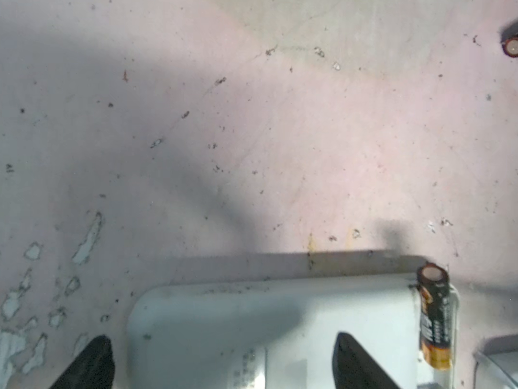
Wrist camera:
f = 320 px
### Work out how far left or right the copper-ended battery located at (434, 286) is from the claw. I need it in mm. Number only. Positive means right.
81

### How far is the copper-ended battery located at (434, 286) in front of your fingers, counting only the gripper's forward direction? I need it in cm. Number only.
2.4

